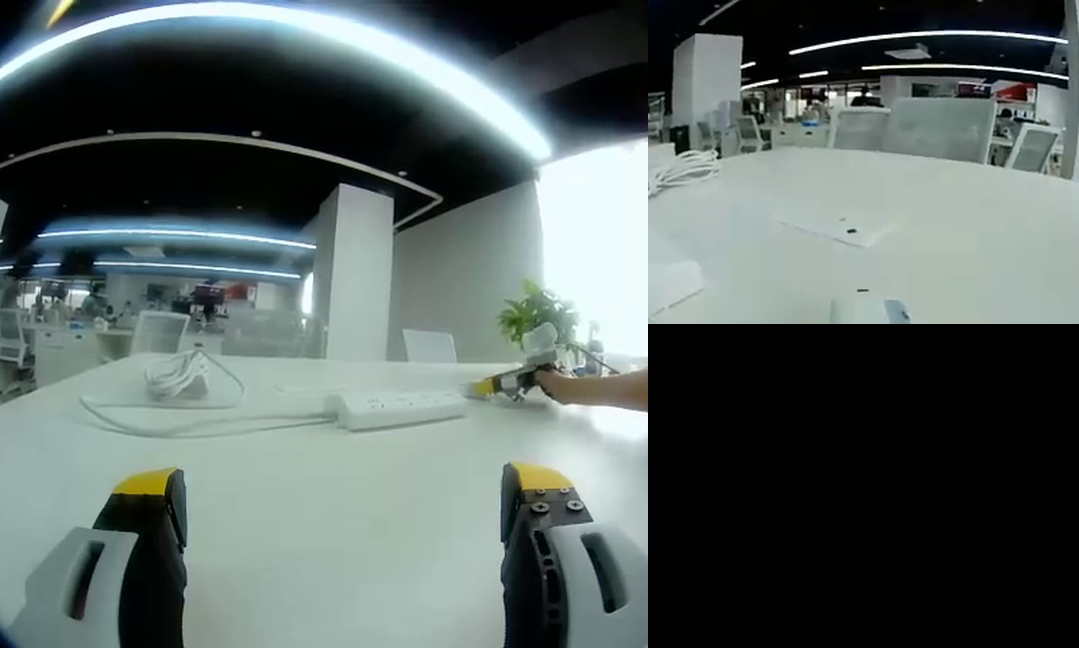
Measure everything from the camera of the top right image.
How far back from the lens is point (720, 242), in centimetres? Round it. 26
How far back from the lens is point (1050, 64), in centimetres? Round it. 385
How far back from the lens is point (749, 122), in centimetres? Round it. 325
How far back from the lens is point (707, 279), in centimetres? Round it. 19
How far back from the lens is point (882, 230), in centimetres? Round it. 30
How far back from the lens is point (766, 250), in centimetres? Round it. 24
